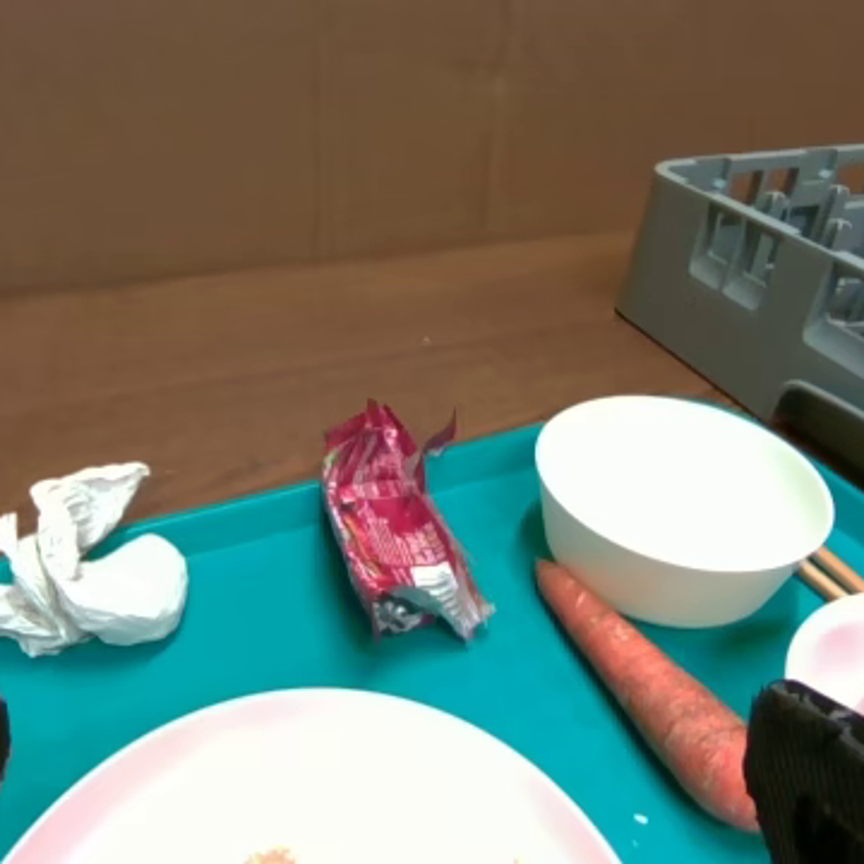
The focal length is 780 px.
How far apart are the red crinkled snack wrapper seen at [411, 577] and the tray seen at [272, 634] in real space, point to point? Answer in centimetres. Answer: 6
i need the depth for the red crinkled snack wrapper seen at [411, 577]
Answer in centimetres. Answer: 32
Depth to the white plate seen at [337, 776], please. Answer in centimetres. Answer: 25
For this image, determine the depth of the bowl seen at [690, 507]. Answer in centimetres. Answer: 35
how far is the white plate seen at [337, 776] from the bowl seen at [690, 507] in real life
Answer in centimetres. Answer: 20
